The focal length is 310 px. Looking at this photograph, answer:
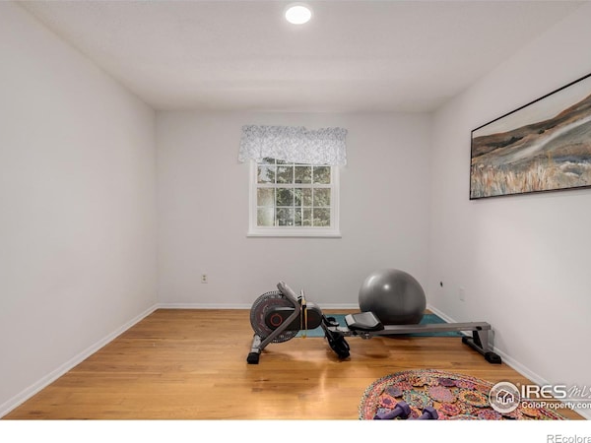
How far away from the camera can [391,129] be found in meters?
4.01

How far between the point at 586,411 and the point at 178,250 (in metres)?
3.97

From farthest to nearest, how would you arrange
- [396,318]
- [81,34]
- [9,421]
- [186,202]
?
1. [186,202]
2. [396,318]
3. [81,34]
4. [9,421]

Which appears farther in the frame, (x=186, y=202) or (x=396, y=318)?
(x=186, y=202)

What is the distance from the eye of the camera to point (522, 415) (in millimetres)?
1843

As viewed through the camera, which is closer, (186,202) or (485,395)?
(485,395)

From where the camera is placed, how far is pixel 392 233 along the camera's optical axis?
404 centimetres

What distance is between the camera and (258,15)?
2087mm

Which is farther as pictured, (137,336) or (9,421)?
(137,336)

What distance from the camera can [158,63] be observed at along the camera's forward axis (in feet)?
8.98

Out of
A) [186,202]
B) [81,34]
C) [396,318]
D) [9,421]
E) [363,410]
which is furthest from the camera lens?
[186,202]

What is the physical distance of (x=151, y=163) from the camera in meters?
3.87

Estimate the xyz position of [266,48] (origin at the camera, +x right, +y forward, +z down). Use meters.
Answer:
(-0.23, 2.49, -1.38)

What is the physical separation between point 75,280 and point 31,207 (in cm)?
72

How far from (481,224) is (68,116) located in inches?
145

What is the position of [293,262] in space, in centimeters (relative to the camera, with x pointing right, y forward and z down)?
(-3, 401, 53)

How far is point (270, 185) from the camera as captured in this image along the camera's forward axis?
4112mm

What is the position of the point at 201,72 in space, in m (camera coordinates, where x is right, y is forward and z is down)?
(-0.87, 2.88, -1.38)

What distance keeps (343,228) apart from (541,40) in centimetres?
254

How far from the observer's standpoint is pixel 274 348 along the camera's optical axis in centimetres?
286

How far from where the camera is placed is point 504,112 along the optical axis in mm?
2637

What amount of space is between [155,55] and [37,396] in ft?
8.78

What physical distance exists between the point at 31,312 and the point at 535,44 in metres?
4.07
